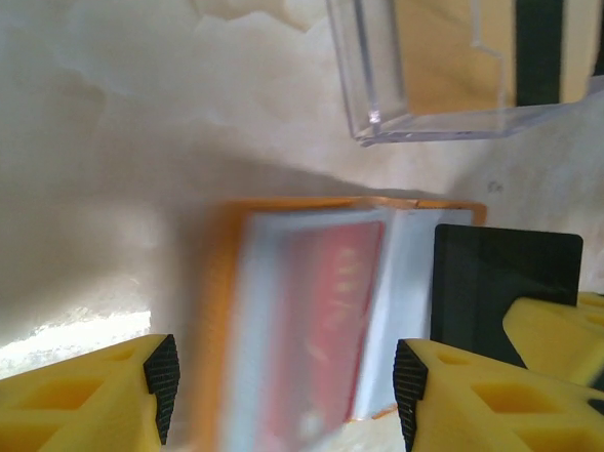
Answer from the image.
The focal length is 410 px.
If the photo were rotated 90 degrees counterclockwise, would the black card at <506, 278> appear below or above the red card at <321, 319>? above
Pulling the black card at <506, 278> to centre it in the picture: is the trailing edge its left or right side? right
